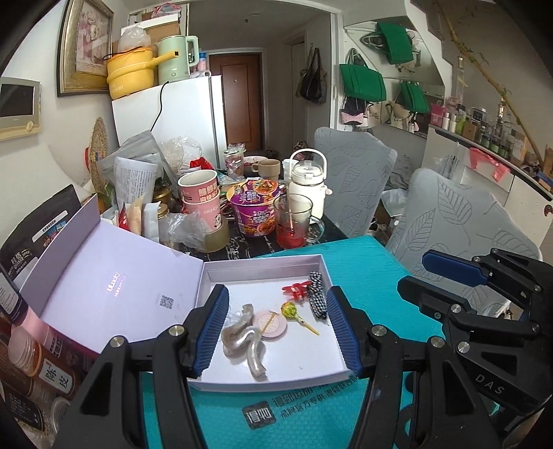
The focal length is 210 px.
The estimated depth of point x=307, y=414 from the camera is 211 millimetres.
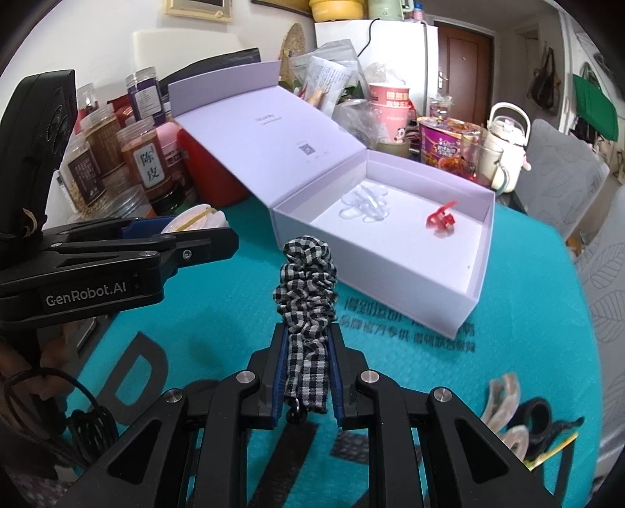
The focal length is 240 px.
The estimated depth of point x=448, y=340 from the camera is 190 millimetres.
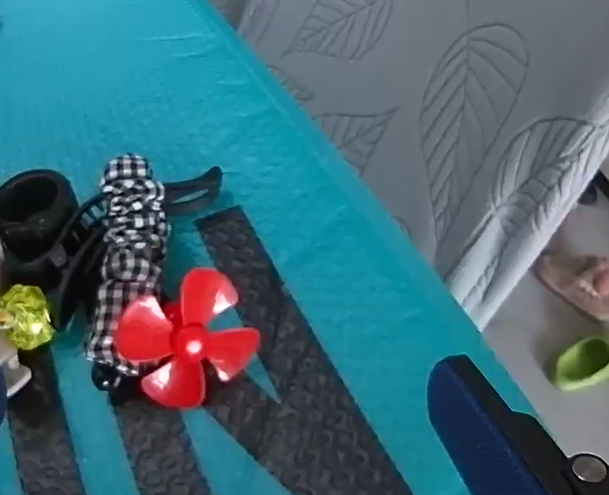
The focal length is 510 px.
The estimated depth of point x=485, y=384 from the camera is 97 millimetres.
